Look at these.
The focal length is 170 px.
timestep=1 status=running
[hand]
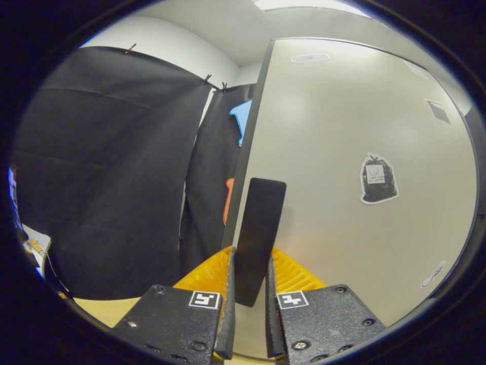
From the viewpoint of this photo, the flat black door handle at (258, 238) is 5 inches away.
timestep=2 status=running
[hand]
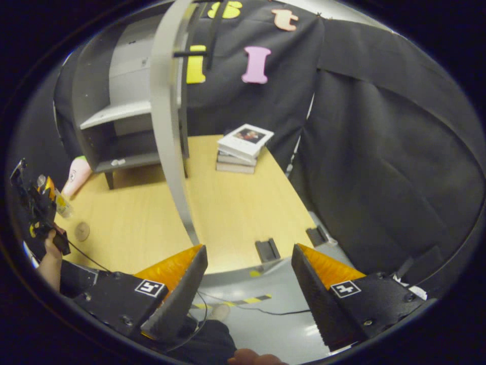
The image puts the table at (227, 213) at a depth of 19 inches.
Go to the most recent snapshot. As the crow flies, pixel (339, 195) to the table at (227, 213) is 32 inches.
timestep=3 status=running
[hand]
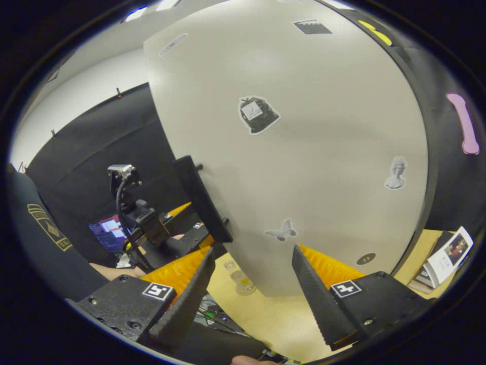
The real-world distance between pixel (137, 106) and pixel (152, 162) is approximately 19 inches.
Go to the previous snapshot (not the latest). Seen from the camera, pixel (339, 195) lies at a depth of 37 inches.
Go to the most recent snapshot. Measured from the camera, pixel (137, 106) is 32 inches away.
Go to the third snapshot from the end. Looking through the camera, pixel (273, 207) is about 5 inches away.
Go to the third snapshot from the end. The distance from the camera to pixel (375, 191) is 4 inches.
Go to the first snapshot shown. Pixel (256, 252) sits 5 inches from the camera.
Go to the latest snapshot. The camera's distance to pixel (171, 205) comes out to 37 inches.
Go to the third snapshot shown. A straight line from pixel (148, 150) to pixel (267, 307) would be 42 inches long.
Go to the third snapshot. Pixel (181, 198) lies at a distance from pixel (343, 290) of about 36 inches.
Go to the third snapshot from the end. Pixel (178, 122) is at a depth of 32 inches.
